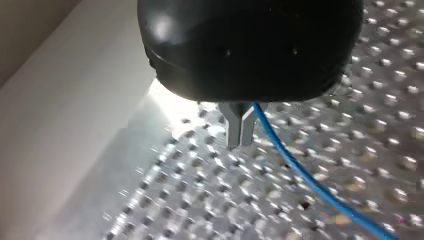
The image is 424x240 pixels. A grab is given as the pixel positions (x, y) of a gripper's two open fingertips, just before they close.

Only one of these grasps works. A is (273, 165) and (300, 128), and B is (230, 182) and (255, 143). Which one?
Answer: A

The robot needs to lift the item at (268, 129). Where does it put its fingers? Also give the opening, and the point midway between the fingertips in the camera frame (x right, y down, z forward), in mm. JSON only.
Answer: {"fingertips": [[265, 158], [295, 141]], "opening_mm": 21, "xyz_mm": [40, 13, 187]}

